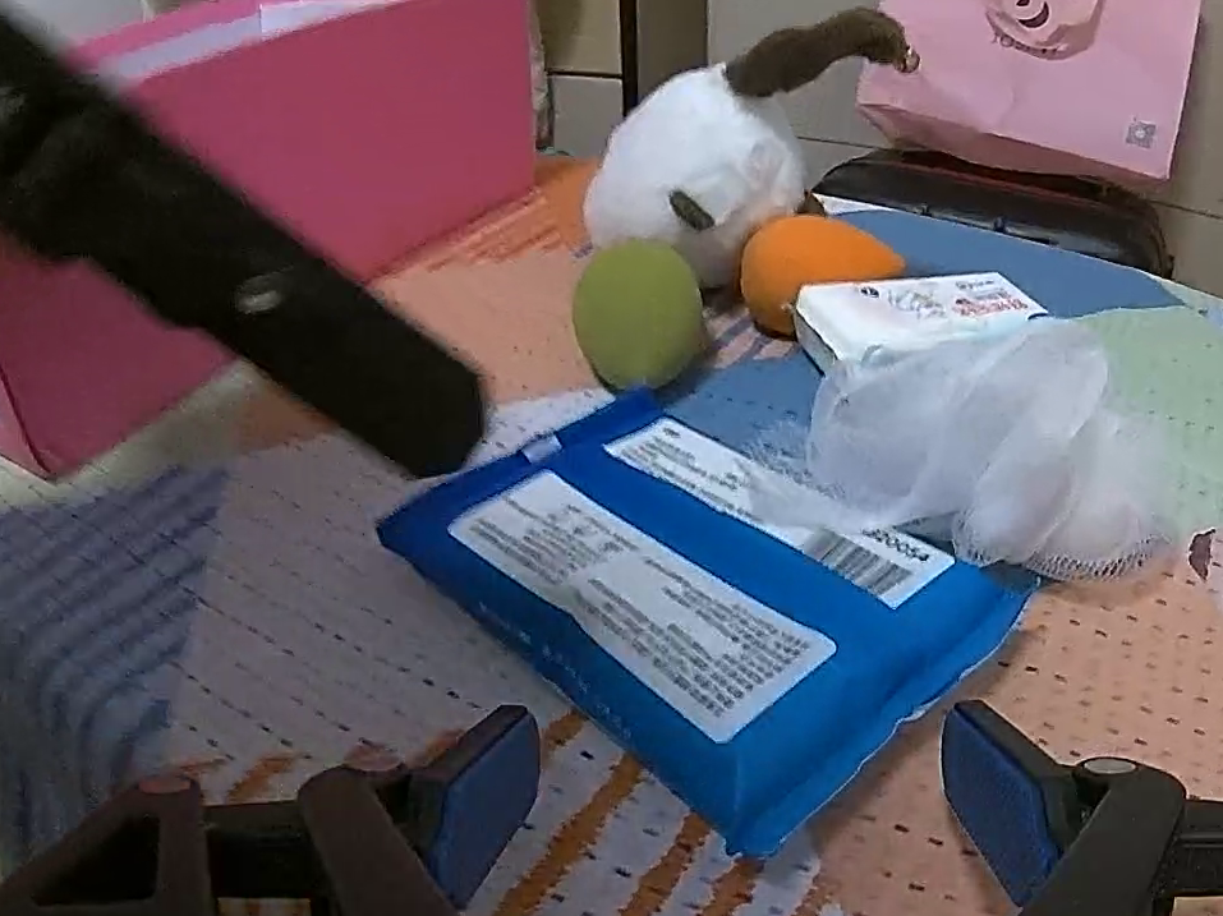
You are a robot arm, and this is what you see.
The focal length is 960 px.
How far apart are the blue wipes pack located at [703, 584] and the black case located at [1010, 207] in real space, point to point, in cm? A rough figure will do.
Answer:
around 76 cm
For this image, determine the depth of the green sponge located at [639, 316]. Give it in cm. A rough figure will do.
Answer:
around 27 cm
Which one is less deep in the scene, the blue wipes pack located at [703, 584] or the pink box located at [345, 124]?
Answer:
the blue wipes pack
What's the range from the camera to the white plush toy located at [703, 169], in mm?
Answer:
around 296 mm
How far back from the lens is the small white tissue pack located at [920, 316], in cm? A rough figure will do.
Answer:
around 28 cm
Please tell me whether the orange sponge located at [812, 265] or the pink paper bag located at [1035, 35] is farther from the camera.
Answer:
the pink paper bag
